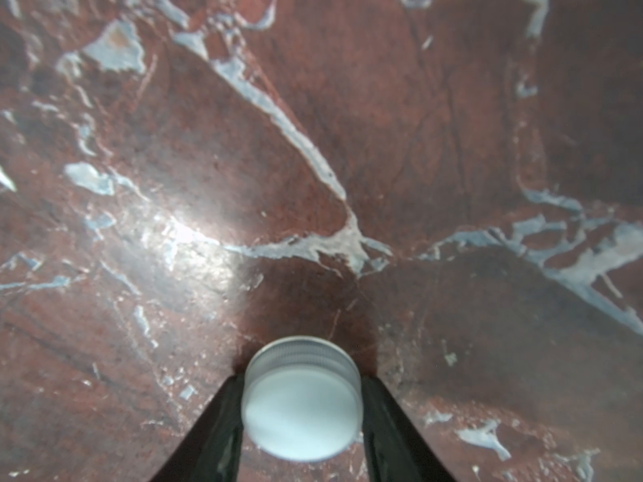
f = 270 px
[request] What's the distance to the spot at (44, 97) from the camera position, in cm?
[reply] About 6.2 centimeters from the camera.
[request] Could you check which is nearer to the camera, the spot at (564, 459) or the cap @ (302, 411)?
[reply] The cap @ (302, 411) is nearer the lens.
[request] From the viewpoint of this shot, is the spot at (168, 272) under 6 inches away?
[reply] yes
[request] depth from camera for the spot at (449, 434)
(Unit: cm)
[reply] That's 10.8 centimeters.
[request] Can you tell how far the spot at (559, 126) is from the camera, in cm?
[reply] About 7.1 centimeters from the camera.
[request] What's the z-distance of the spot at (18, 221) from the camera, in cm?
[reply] 7.2 centimeters, roughly.
